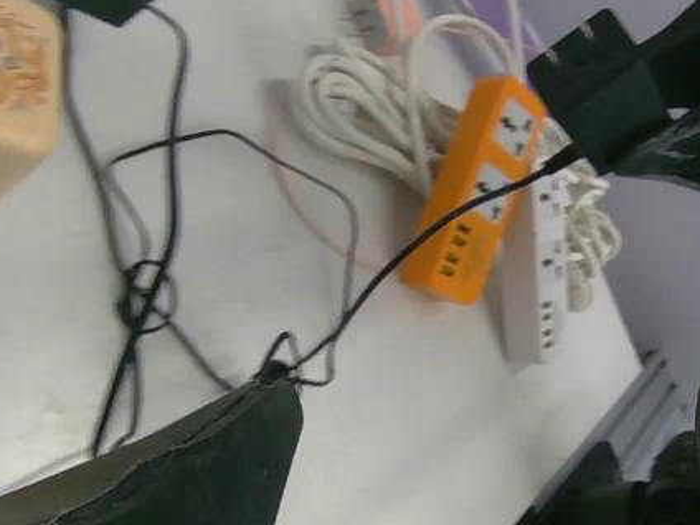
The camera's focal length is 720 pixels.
(1) Let me know whether the orange power strip at [474, 193] is farther from the camera than 24 in.
Solution: No
(2) Let me know whether the point at [246, 502] is farther from the camera than 12 in.
Solution: No
(3) Let me know whether the point at [10, 111] is farther from the camera than 21 in.
Solution: No
(4) Let me know whether the point at [681, 256] is farther from the camera than 14 in.
Solution: Yes
